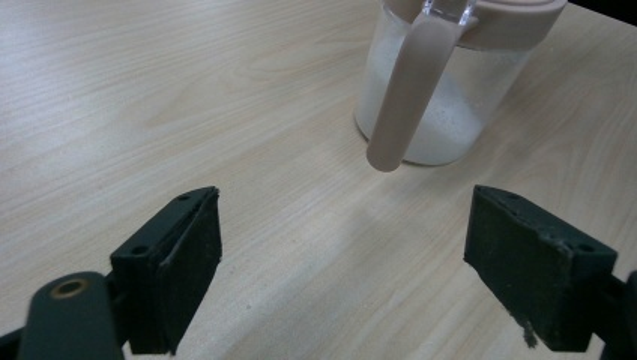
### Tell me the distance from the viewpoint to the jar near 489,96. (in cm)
16.4 cm

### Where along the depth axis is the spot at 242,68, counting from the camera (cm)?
24.2 cm

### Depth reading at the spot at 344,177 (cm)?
18.3 cm

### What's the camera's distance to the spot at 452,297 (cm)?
14.4 cm

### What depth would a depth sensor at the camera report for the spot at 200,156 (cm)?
18.0 cm

